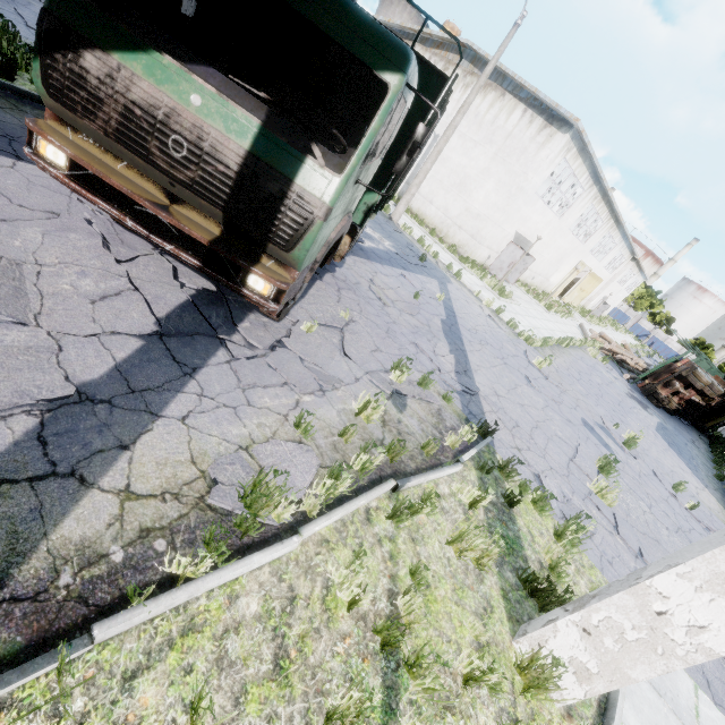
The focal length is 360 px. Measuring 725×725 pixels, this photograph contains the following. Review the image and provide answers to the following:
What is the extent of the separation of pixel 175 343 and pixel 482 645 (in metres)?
4.54

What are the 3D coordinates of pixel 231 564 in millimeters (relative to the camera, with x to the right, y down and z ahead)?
(-973, 1503, 2695)

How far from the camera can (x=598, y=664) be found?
325 cm

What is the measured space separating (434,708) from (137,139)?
5513mm

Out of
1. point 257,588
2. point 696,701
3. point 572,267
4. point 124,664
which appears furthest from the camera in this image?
point 572,267

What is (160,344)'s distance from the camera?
13.4ft

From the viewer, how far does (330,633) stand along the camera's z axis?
2.88 meters

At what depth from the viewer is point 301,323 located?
5.95 m

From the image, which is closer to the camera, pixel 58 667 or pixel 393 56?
pixel 58 667

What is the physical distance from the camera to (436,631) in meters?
3.38

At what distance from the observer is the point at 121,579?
2426 mm

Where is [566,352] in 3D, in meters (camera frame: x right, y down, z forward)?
(10.09, -0.48, 17.89)

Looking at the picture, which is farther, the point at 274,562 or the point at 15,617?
the point at 274,562

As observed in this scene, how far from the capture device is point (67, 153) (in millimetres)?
3463

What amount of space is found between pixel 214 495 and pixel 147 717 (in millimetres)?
1354

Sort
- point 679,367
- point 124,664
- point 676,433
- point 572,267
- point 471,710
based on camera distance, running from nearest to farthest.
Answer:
point 124,664 → point 471,710 → point 676,433 → point 679,367 → point 572,267

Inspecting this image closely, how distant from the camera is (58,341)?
3.44 metres

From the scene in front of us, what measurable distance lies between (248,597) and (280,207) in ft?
11.0

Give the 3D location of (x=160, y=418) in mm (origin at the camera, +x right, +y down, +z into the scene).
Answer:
(-1915, 531, 3434)

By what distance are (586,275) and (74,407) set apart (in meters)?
43.5

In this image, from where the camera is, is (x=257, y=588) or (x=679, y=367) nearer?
(x=257, y=588)

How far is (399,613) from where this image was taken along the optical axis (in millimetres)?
3072

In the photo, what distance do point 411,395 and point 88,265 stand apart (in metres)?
4.87
